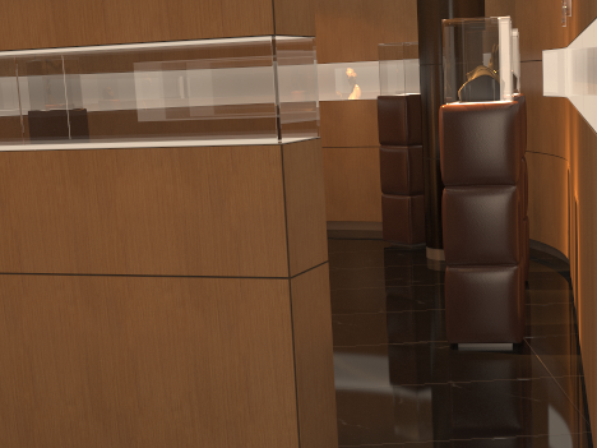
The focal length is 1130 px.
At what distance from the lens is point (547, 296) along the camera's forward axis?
8.40 m

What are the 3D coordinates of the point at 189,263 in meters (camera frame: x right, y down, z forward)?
(-0.43, 0.16, 4.55)

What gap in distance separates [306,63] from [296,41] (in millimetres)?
123

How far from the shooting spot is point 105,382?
4.79m

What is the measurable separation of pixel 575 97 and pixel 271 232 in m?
3.03

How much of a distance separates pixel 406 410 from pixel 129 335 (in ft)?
5.52

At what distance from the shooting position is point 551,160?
10.00 metres

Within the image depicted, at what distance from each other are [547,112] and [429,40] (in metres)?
1.24

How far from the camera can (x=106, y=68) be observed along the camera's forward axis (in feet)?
15.0

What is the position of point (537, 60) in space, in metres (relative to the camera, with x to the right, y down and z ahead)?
(2.17, -1.48, 10.24)

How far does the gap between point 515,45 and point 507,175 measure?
2.26 meters

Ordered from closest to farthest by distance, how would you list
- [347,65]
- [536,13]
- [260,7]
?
[260,7] < [536,13] < [347,65]

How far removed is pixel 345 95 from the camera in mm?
12566

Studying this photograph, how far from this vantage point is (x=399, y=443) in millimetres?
5208

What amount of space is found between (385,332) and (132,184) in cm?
330

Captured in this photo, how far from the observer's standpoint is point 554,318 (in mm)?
7649

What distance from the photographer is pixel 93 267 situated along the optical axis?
473 cm

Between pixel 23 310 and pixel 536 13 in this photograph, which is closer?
pixel 23 310

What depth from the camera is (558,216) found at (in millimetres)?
9870

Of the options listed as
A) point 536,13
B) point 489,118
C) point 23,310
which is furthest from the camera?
point 536,13

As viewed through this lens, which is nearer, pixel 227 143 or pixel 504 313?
pixel 227 143

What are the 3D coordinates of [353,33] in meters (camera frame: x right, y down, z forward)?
(0.61, -2.06, 12.41)

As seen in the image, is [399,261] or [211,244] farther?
[399,261]
